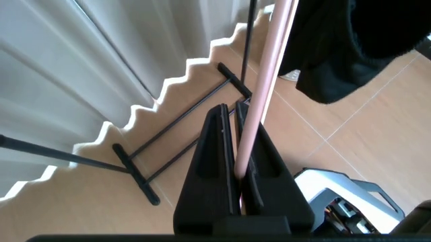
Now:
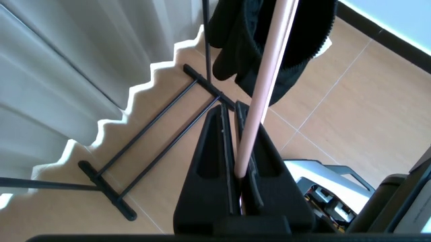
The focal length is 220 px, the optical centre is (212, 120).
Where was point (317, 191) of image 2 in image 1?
[340, 204]
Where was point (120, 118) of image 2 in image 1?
[151, 106]
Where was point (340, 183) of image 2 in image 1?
[366, 199]
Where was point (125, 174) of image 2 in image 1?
[153, 161]
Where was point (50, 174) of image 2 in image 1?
[87, 152]
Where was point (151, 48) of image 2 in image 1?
[190, 43]
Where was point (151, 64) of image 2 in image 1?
[188, 60]
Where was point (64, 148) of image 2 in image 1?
[101, 129]
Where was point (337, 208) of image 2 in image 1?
[359, 224]
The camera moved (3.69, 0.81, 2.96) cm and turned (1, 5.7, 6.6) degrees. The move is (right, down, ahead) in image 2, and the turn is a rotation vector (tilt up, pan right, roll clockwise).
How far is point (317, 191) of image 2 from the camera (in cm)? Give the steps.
Match in image 1: (340, 204)
Lens distortion: small
Without the rotation = (340, 204) rotated by (-1, -5.7, -6.6) degrees = (321, 191)
Shift in x = 321 − 317 = 4 px, too small to triangulate
Estimated depth ≈ 90.5 cm
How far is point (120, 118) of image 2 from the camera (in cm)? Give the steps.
Match in image 1: (151, 106)
Lens distortion: small
Without the rotation = (151, 106) rotated by (-1, -5.7, -6.6) degrees = (126, 118)
Shift in x = 126 − 120 = 6 px, too small to triangulate
Estimated depth ≈ 118.2 cm
